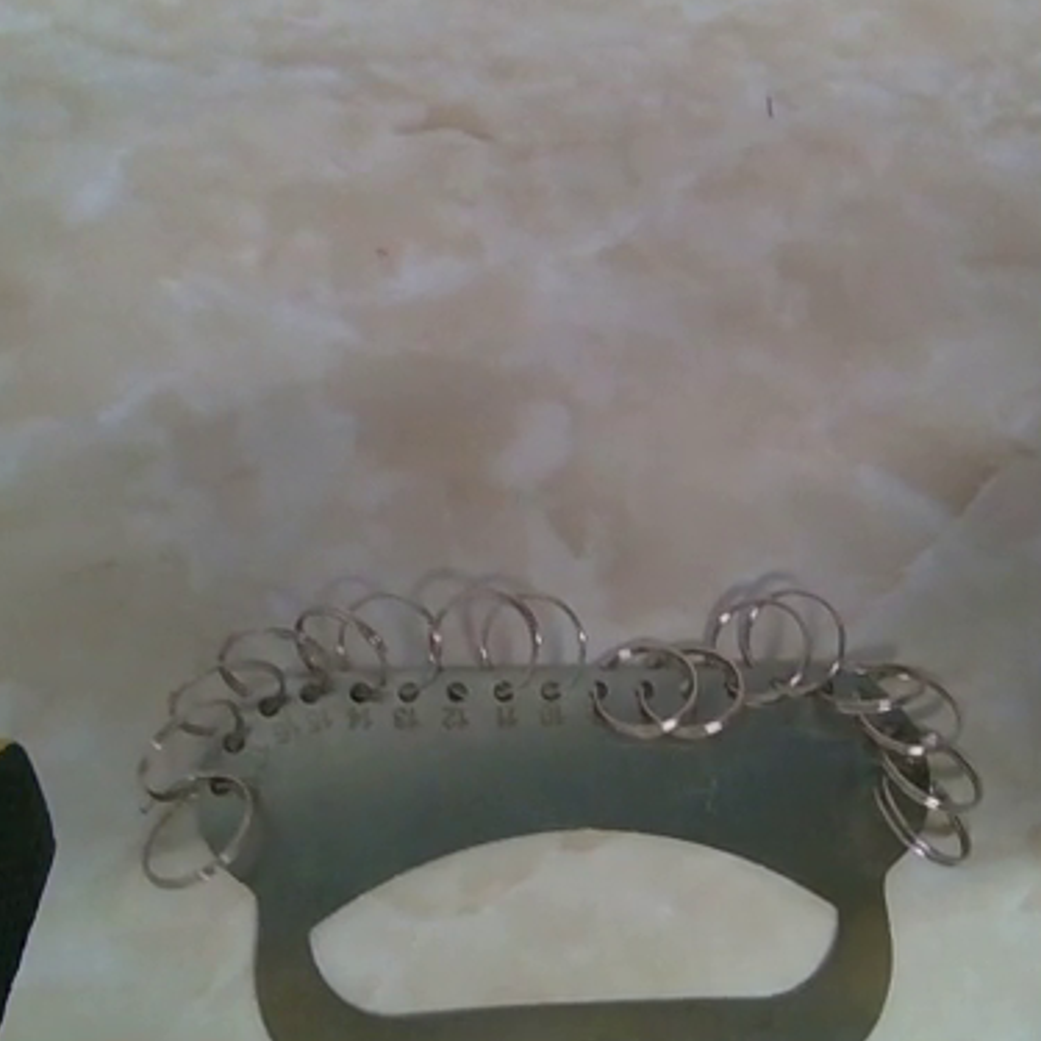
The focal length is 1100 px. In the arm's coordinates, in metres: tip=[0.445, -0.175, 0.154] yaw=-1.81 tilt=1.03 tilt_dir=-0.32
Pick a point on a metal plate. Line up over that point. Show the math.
Metal plate: at (376, 789)
Where the gripper would land: (477, 963)
Offset right in the image ≈ -0.023 m
Offset up in the image ≈ 0.031 m
Image right, in the arm's axes = (cos(yaw), sin(yaw)) = (cos(-1.81), sin(-1.81)) = (-0.237, -0.972)
Image up, in the arm's axes = (-sin(yaw), cos(yaw)) = (0.972, -0.237)
Move = offset right * image right + offset up * image up = -0.023 * (-0.237, -0.972) + 0.031 * (0.972, -0.237) = (0.036, 0.015) m
New position = tip + move = (0.445, -0.175) + (0.036, 0.015) = (0.481, -0.160) m
Length of the move = sqrt(0.036^2 + 0.015^2) = 0.039 m
Lined up before the move (within 0.02 m)? 0.039 >= 0.02, so no
